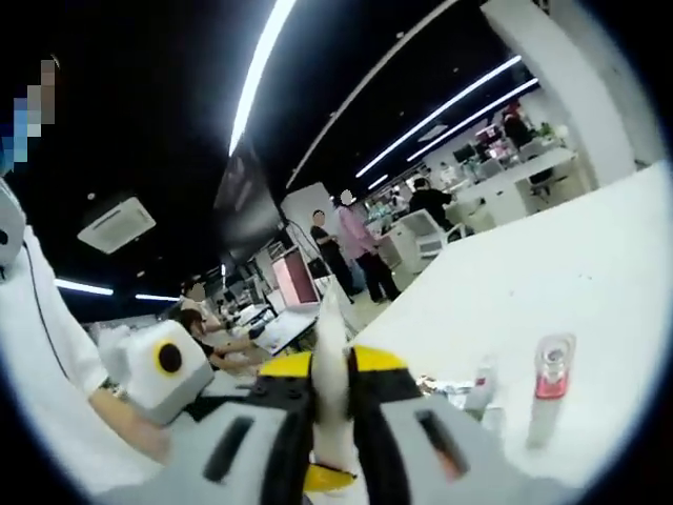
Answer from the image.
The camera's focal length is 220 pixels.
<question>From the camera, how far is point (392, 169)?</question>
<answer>Depth: 5.18 meters.</answer>
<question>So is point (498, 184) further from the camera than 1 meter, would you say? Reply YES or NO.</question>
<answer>YES</answer>
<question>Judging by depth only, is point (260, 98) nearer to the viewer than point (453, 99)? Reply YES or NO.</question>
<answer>YES</answer>
